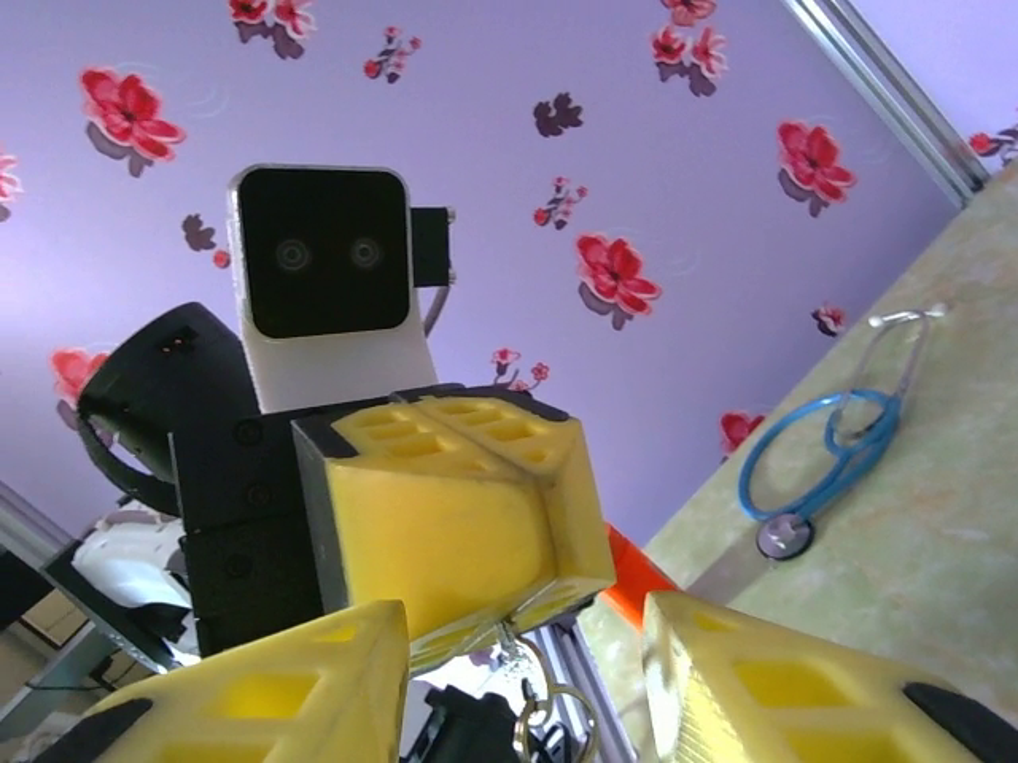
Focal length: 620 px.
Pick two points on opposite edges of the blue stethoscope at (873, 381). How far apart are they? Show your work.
Actual size ≈ 26.6 cm
Edge pixels: (759, 522), (936, 305)
Size in the image = √((936 − 759)² + (522 − 305)²) = 280 px
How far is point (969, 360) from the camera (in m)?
0.496
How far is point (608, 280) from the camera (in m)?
0.725
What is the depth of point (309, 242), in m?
0.152
